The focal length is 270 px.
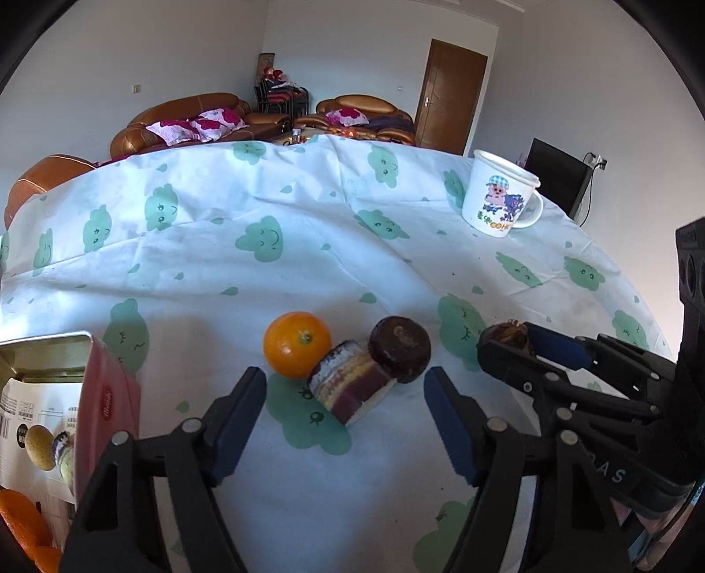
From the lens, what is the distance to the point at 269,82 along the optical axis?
283.7cm

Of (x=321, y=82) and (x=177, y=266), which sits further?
(x=321, y=82)

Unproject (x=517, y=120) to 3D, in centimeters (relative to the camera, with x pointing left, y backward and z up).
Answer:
(-194.1, -204.0, 204.1)

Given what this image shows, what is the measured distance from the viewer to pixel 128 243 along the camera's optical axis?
8.16 inches

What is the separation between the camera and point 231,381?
5.37 inches

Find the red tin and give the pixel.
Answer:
(103, 405)

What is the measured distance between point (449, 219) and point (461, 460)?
318 millimetres

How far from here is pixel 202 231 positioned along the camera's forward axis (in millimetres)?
233

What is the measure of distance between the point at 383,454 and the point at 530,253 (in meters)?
0.33

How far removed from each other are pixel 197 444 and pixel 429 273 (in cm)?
21.1

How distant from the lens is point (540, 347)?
139mm

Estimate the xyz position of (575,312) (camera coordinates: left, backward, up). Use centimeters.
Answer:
(-26.3, -22.4, -1.2)

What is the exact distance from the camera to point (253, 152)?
271mm

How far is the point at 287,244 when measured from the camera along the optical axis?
0.762 feet

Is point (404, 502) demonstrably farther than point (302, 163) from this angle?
No

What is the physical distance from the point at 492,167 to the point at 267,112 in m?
4.03

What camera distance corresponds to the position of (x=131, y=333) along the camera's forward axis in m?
0.14

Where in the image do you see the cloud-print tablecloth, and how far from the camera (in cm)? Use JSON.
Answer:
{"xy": [264, 238], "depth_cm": 23.7}

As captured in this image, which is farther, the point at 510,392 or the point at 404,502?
the point at 510,392
